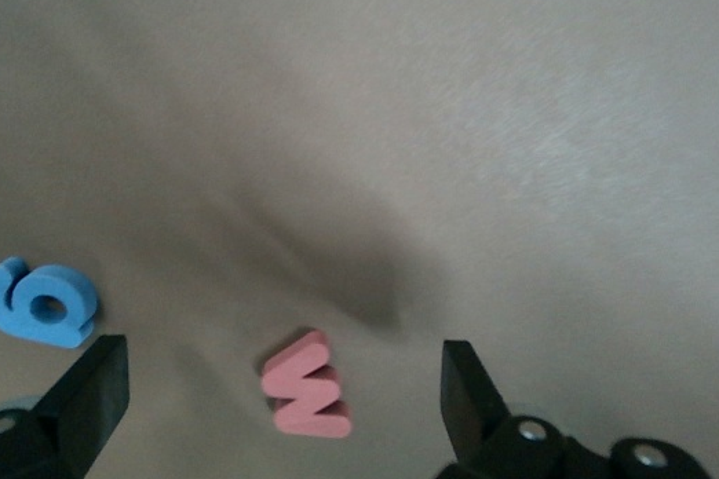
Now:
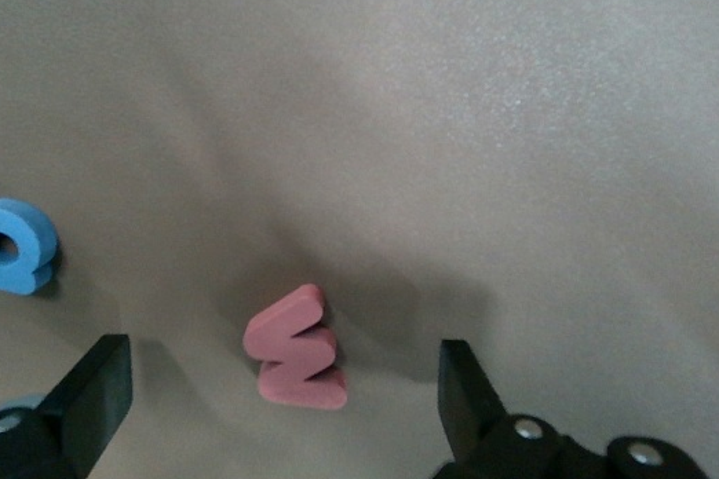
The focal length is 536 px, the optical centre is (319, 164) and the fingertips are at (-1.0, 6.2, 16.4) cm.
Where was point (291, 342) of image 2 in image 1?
[301, 382]
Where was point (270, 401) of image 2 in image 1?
[284, 432]
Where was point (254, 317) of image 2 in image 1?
[268, 360]
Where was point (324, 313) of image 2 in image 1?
[329, 356]
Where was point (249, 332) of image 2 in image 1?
[266, 374]
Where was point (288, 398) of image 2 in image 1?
[299, 429]
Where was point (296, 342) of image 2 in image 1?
[306, 381]
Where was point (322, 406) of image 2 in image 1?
[330, 435]
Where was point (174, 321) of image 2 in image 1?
[199, 366]
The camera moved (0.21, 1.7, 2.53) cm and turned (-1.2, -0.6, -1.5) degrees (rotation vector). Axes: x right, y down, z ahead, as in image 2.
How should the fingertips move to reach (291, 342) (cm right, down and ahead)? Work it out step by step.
Same point in image 1: (301, 382)
Lens distortion: small
Without the rotation = (301, 382) rotated by (1.2, 0.6, 1.5) degrees = (301, 368)
Shift in y = 368 − 342 = 26 px
Pixels from centre = 368 − 164 = 204 px
Depth = (focal length × move down − pixels from centre × move ahead) / shift = (536 × 1.7 − 204 × 2.53) / 26 = (911.2 − 516.12) / 26 = 395.08 / 26 = 15.2 cm
Right of the camera = (x − centre x) × depth / focal length = (291 − 319) × 15.2 / 536 = -0.8 cm
Down from the camera = (y − centre y) × depth / focal length = (342 − 164) × 15.2 / 536 = 5.0 cm
Offset = (right, down, depth) − fingertips = (-0.8, 5.0, 15.2) − (-1.0, 6.2, 16.4) = (0.2, -1.2, -1.2) cm
Between the fingers? maybe
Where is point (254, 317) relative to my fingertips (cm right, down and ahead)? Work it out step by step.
Same point in image 1: (268, 360)
Lens distortion: small
Without the rotation = (268, 360) rotated by (1.2, 0.6, 1.5) degrees = (269, 346)
Shift in y = 346 − 317 = 29 px
Pixels from centre = 346 − 164 = 182 px
Depth = (focal length × move down − pixels from centre × move ahead) / shift = (536 × 1.7 − 182 × 2.53) / 29 = (911.2 − 460.46) / 29 = 450.74 / 29 = 15.5 cm
Right of the camera = (x − centre x) × depth / focal length = (254 − 319) × 15.5 / 536 = -1.9 cm
Down from the camera = (y − centre y) × depth / focal length = (317 − 164) × 15.5 / 536 = 4.4 cm
Offset = (right, down, depth) − fingertips = (-1.9, 4.4, 15.5) − (-1.0, 6.2, 16.4) = (-0.9, -1.8, -0.9) cm
Between the fingers? no
